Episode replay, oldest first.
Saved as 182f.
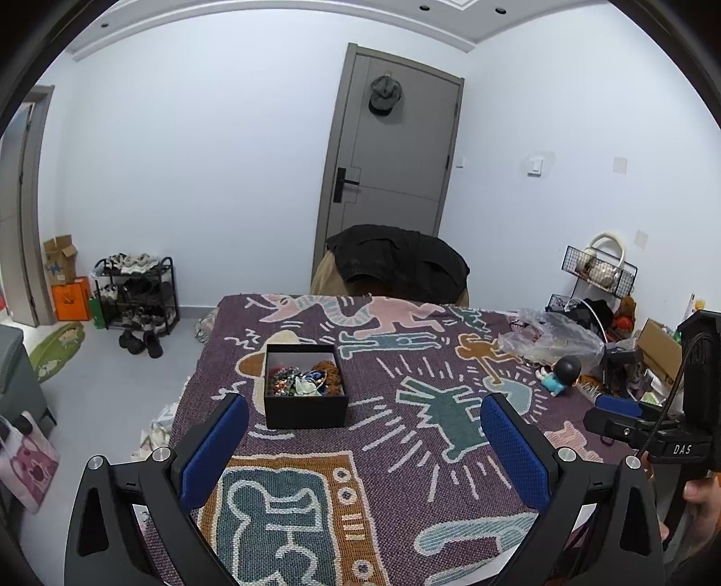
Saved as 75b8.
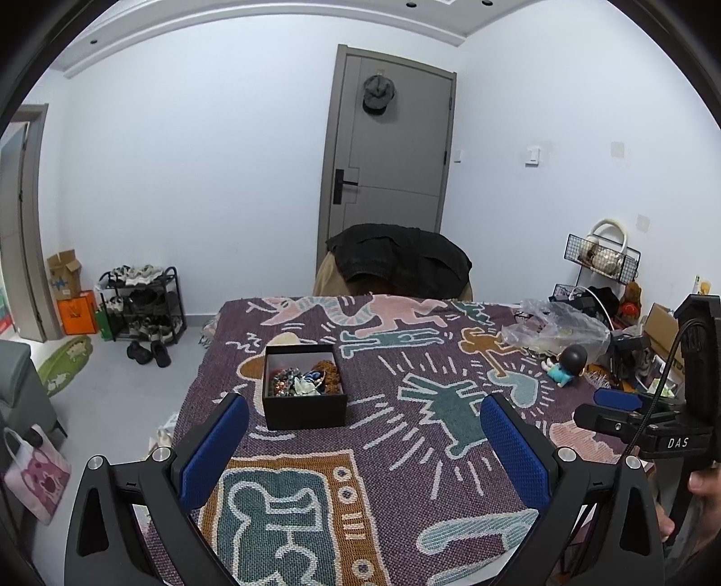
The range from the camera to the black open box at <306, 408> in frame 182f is 319 millimetres.
